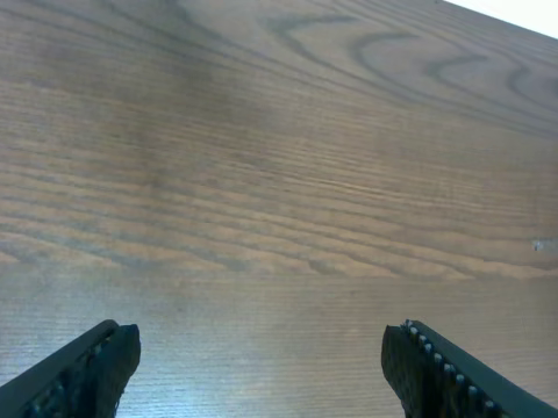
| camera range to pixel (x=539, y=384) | 44.7 cm |
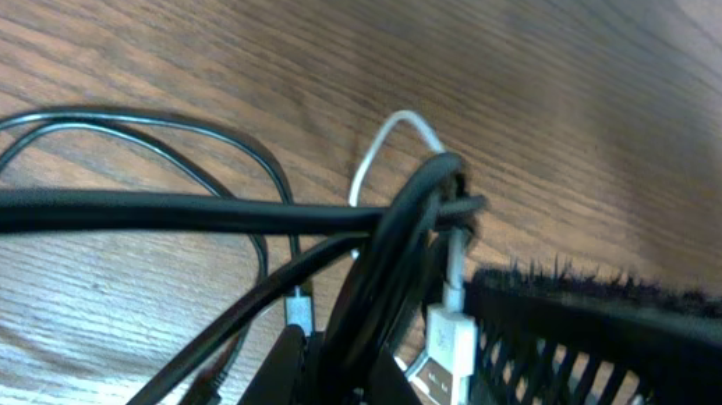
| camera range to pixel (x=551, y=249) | 29.0 cm |
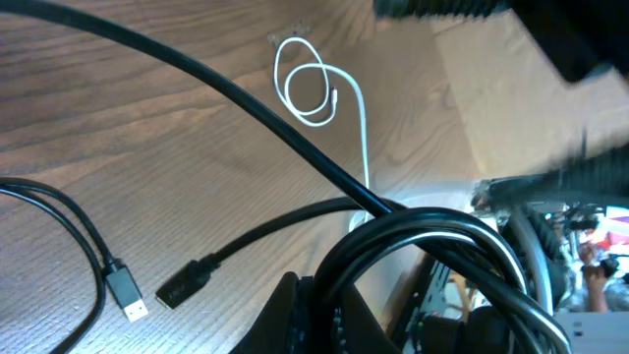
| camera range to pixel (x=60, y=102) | 21.5 cm |
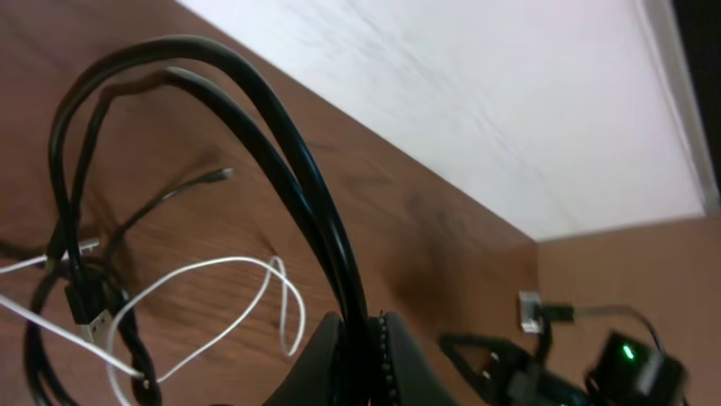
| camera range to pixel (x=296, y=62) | 46.2 cm |
